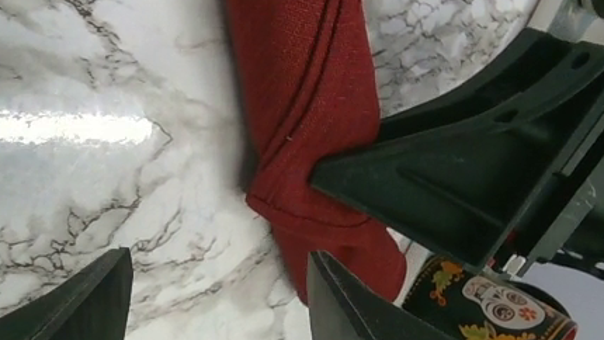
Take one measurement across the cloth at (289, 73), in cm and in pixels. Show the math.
Actual size ≈ 5.2 cm
Endpoints: (240, 80), (371, 63)
Size in the image = √((371 - 240)² + (80 - 63)²) = 132 px
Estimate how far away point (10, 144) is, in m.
0.172
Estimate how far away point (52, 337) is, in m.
0.087
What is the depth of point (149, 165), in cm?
21.5
